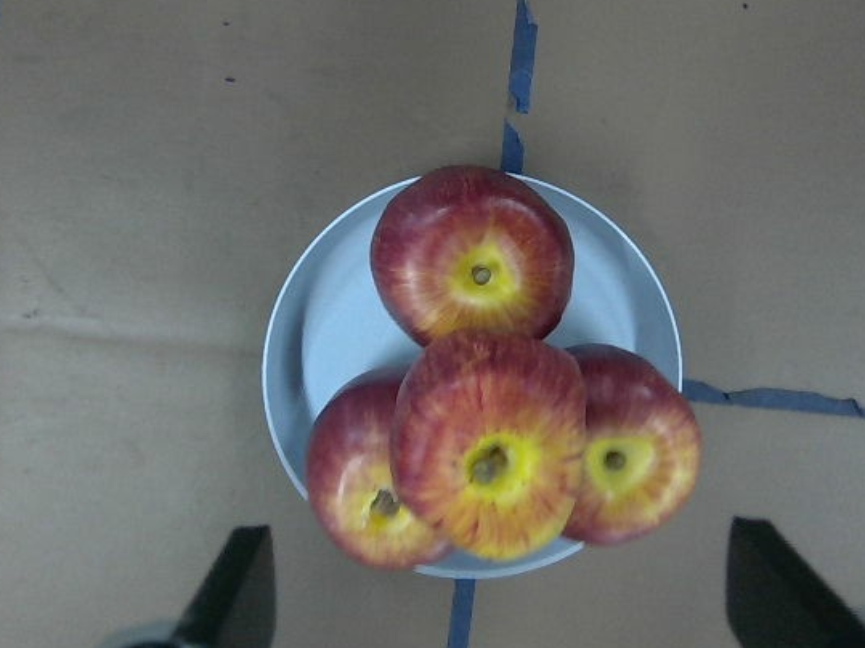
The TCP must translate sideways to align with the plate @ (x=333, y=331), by 6.2 cm left.
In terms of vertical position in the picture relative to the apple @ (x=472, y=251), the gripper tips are further down.
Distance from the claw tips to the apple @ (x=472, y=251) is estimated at 12.4 cm.
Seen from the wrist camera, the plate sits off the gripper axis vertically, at 1.3 cm up.
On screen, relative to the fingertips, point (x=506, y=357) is higher.
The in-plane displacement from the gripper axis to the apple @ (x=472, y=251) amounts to 0.2 cm left and 5.5 cm up.
